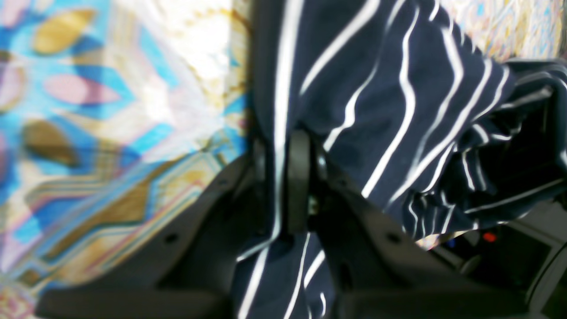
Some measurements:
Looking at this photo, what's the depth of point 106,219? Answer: 0.091 meters
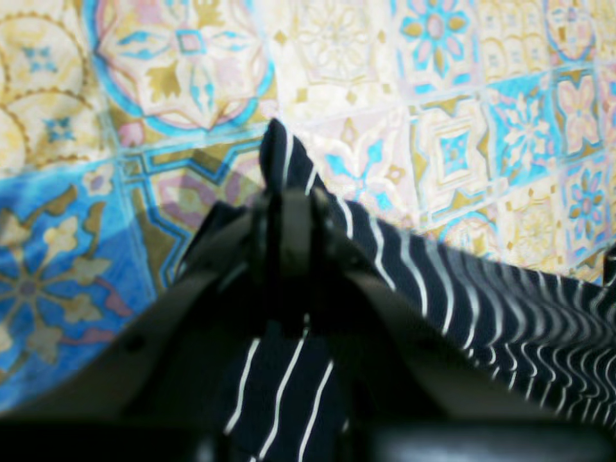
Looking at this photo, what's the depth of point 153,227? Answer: 0.164 meters
